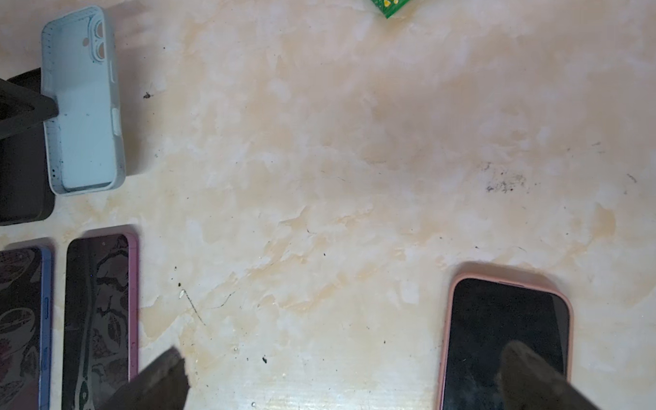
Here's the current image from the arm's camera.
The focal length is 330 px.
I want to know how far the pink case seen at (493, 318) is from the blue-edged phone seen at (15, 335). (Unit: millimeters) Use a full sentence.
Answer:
The real-world distance between the pink case seen at (493, 318) and the blue-edged phone seen at (15, 335) is approximately 410 mm.
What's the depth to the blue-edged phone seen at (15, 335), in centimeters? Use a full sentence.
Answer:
The blue-edged phone seen at (15, 335) is at a depth of 32.1 cm.
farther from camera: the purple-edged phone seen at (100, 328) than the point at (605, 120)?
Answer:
yep
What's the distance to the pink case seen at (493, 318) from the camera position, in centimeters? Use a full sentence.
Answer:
Along the camera's viewing axis, the pink case seen at (493, 318) is 21.2 cm out.
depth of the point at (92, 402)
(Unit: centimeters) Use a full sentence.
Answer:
From the lens, the point at (92, 402) is about 29.4 cm away.
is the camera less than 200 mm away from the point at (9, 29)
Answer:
nope
